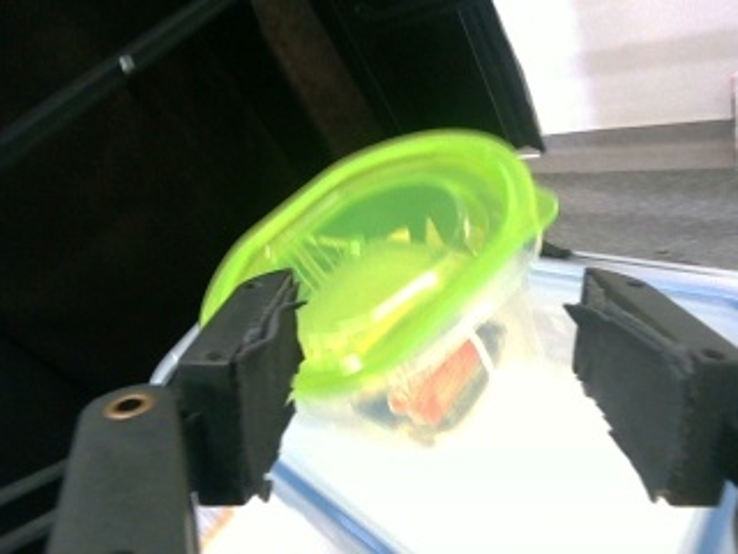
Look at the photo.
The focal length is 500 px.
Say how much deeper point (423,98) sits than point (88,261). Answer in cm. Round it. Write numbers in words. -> Twenty-nine centimetres.
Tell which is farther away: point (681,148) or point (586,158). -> Point (586,158).
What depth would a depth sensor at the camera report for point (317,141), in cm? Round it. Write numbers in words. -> One hundred forty-five centimetres.
